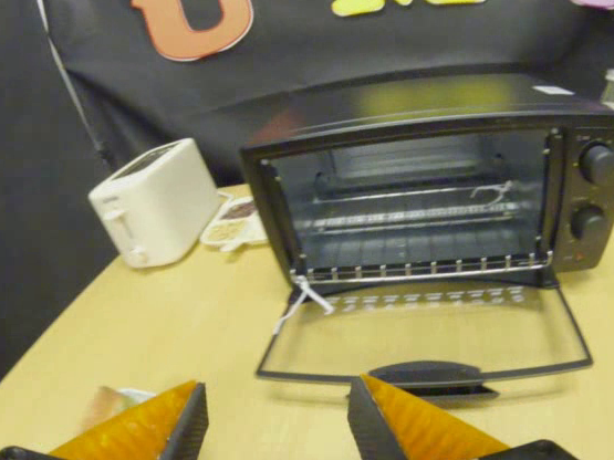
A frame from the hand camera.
Prompt: The surface at (428, 349) is it farther from camera than the surface at (232, 316)? True or false?
Response: false

Prompt: I want to know how far the surface at (232, 316) is from the surface at (428, 349). (in centimetres) Round it. Digits only.
Response: 23

Prompt: Need depth of the surface at (41, 249) from the camera. (in centimetres) Round it. Digits only.
Response: 82

Prompt: Is the distance from the camera to the surface at (485, 12) smaller than the distance from the camera to the surface at (71, 59)? True or false?
Response: true

Prompt: Guess how far the surface at (542, 122) is from the lens. (in centimetres) Round it. Digits only.
Response: 23

Prompt: Depth estimate for the surface at (179, 425), please. (in centimetres) Round it. Digits only.
Response: 10

